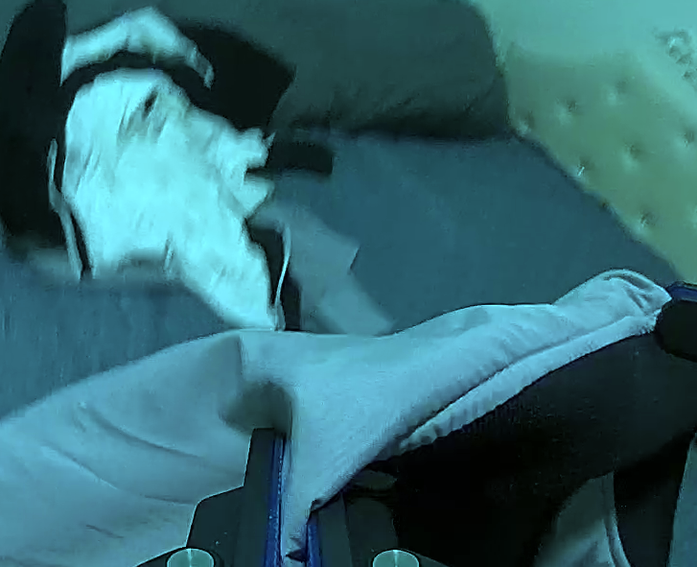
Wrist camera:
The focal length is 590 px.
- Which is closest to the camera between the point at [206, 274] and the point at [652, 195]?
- That's the point at [206, 274].
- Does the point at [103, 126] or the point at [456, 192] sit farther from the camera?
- The more distant is the point at [456, 192].
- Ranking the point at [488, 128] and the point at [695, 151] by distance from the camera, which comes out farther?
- The point at [488, 128], it's more distant.
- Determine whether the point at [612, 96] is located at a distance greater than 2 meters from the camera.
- No.
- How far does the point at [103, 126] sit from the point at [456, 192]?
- About 0.655 meters.
